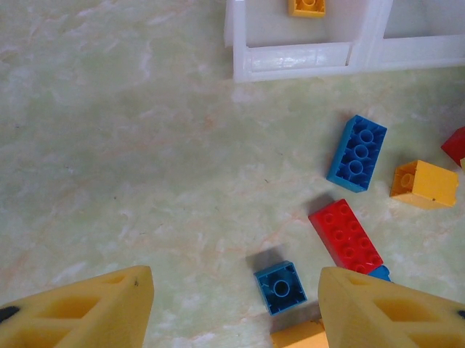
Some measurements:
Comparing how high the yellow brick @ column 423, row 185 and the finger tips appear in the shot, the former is higher.
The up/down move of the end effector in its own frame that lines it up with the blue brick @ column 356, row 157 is 40 millimeters down.
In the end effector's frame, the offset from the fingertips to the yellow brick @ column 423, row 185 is 162 millimeters to the right, 56 millimeters down and 144 millimeters forward.
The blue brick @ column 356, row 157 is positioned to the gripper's right.
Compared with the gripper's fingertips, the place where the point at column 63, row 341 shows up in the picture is lower.
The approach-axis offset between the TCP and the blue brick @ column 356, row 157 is 164 millimeters.
